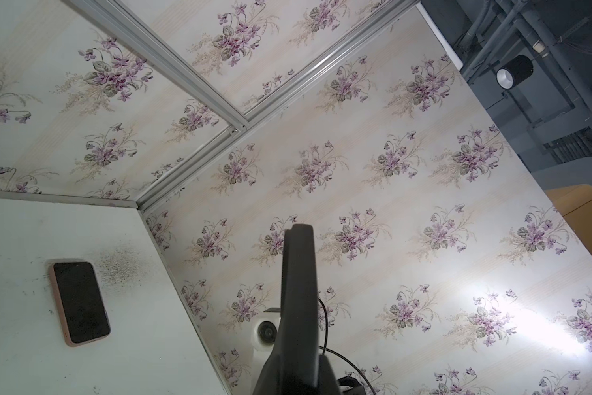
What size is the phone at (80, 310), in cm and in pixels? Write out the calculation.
True span ≈ 14.9 cm
Opposite edges: (68, 262), (89, 342)
Apparent span = √((89 - 68)² + (342 - 262)²) = 83 px
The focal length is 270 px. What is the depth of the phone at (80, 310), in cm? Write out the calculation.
Distance = focal length × true span / apparent span = 270 × 14.9 / 83 = 48.5 cm
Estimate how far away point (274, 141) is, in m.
0.79
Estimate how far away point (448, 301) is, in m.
0.69
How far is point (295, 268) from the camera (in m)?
0.09
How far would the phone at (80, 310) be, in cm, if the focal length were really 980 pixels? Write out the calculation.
Distance = focal length × true span / apparent span = 980 × 14.9 / 83 = 175.9 cm
